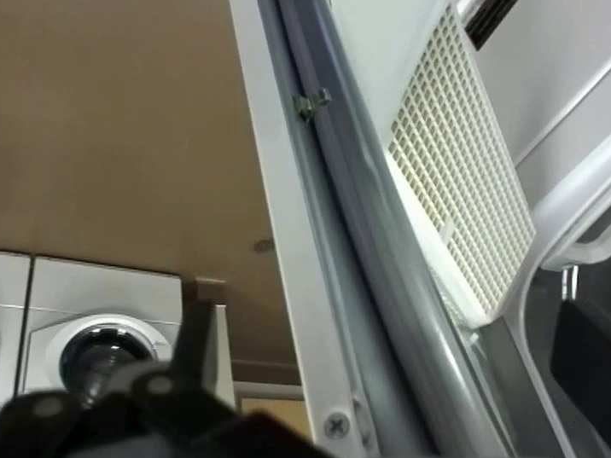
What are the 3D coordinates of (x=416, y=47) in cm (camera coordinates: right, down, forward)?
(6.8, -11.3, 40.1)

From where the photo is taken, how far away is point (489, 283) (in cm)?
60.6

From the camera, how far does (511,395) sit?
0.645 metres

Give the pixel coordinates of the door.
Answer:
[303, 243]

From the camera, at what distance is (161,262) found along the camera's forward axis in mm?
3053

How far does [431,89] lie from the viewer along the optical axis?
1.417ft

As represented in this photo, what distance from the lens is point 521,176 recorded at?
753 mm

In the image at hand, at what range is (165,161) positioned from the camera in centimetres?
253.7

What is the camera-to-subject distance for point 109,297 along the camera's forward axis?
2877 millimetres

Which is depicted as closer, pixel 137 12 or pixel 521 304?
pixel 521 304

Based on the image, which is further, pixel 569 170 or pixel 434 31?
pixel 569 170

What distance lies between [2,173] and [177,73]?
84.4 cm

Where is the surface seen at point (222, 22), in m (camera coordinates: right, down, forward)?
(-0.280, -0.688, 2.103)

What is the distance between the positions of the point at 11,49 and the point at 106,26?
0.327 meters

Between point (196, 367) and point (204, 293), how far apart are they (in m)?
3.280

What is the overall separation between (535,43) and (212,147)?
6.114 feet

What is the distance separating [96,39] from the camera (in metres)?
2.069

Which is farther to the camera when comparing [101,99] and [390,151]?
[101,99]
